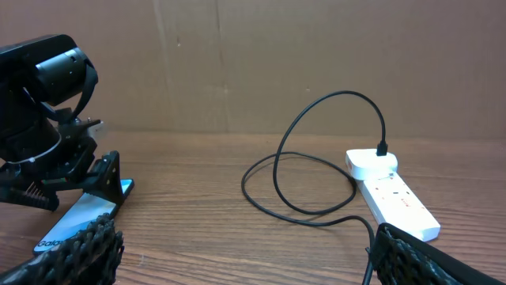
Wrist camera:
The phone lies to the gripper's left.
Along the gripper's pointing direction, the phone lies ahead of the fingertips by 240 millimetres.
